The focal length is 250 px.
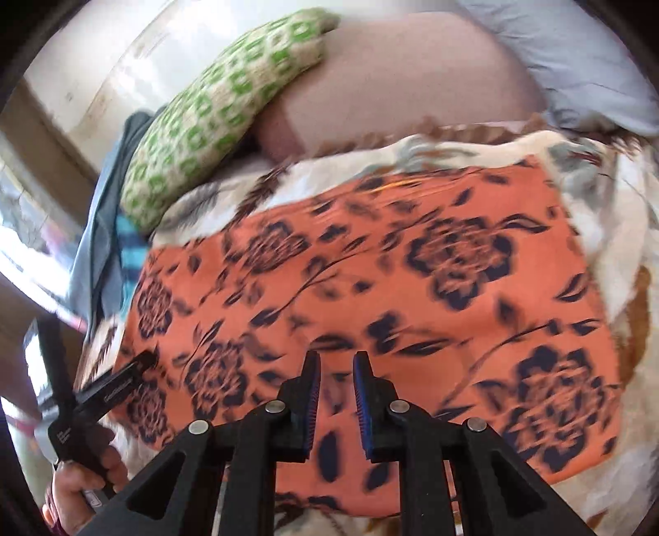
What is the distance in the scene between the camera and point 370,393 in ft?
0.29

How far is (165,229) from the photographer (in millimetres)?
414

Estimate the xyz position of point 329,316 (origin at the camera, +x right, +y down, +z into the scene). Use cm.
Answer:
(-0.2, 1.6, 16.2)

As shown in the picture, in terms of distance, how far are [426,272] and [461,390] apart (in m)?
0.08

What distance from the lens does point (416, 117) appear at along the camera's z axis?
1.060 feet

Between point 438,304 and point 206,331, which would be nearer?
point 438,304

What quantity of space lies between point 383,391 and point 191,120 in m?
0.45

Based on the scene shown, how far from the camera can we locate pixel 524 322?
0.11 metres

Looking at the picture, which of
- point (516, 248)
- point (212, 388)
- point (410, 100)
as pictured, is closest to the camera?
point (516, 248)

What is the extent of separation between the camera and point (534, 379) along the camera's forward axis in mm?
97

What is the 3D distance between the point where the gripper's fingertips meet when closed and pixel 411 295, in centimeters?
6.3

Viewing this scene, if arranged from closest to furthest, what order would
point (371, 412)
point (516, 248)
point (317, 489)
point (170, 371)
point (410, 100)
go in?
1. point (371, 412)
2. point (317, 489)
3. point (516, 248)
4. point (170, 371)
5. point (410, 100)

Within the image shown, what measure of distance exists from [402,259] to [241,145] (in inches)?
18.03

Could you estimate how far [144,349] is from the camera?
23.1 centimetres

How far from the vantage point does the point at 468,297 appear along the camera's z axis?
5.38 inches

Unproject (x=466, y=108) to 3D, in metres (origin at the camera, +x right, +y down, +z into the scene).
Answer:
(0.218, -0.298, 0.292)

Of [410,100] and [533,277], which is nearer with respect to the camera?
[533,277]

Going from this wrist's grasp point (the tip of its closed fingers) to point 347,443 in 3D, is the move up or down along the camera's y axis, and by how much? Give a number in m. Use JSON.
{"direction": "down", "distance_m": 0.045}

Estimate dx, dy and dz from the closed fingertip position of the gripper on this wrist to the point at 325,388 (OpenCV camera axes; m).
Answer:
(-0.005, 0.020, 0.010)

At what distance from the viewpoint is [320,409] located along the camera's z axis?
0.13m

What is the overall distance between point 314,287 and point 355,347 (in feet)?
0.17

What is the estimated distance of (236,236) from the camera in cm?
26.7

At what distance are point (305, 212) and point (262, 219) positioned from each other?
2.18 inches

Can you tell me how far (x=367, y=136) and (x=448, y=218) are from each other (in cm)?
21.8

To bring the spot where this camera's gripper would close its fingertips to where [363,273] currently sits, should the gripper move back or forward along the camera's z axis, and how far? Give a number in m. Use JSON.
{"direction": "forward", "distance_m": 0.043}

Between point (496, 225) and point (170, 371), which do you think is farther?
point (170, 371)

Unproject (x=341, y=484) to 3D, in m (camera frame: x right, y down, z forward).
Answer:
(0.004, 0.104, 0.106)
